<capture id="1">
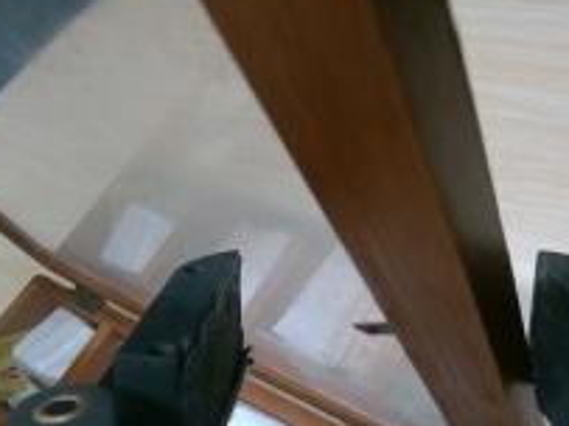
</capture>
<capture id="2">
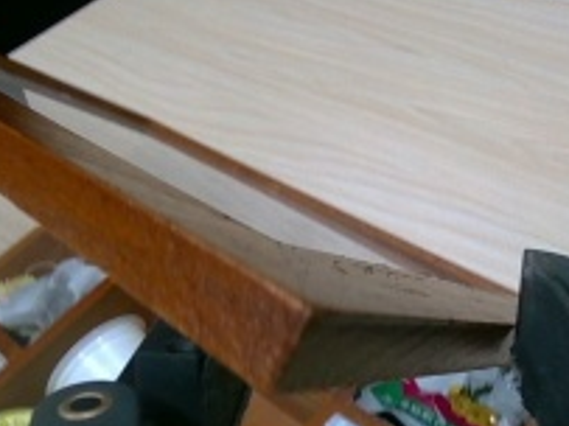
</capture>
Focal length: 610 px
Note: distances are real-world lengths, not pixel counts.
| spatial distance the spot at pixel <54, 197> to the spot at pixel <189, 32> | 49 centimetres |
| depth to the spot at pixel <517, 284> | 29 centimetres |
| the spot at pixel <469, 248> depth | 32 centimetres |
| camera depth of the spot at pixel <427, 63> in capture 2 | 44 centimetres |
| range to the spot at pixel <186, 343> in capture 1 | 7 centimetres |
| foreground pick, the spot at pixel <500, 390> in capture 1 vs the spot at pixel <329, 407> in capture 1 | the spot at pixel <500, 390> in capture 1 |
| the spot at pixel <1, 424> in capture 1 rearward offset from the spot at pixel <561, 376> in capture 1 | 18 centimetres |
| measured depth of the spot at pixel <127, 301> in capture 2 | 29 centimetres |
